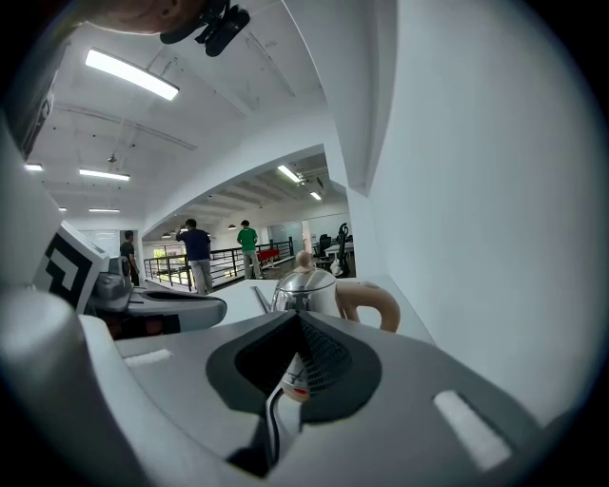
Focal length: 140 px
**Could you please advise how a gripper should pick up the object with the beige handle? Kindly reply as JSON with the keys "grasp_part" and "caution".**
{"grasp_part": "the beige side handle", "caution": "keep it upright and move slowly, in case there is liquid inside"}

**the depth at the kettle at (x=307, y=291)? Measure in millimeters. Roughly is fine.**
About 191 mm

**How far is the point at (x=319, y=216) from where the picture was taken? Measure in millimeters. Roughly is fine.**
About 5038 mm

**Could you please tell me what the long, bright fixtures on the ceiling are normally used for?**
They are normally used to light up the room.

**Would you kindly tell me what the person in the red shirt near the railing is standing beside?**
I don't see anyone in a red shirt near the railing, but there is a person in a green top there, standing beside someone in a dark blue top.

